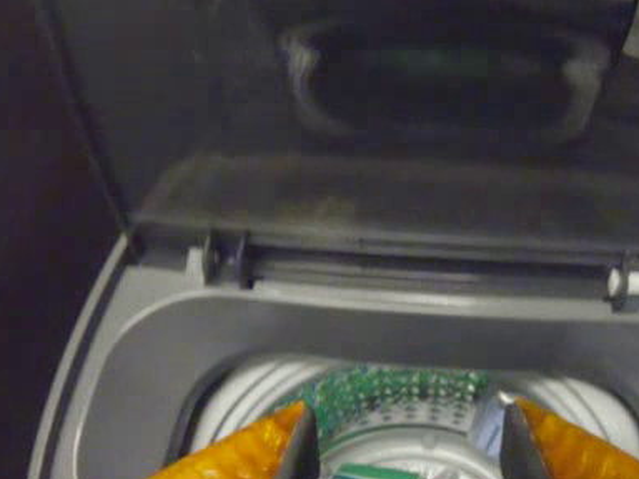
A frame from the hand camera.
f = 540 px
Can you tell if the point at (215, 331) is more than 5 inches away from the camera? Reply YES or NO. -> YES
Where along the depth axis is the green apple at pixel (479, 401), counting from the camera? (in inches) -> not in the image
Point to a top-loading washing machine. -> (123, 396)
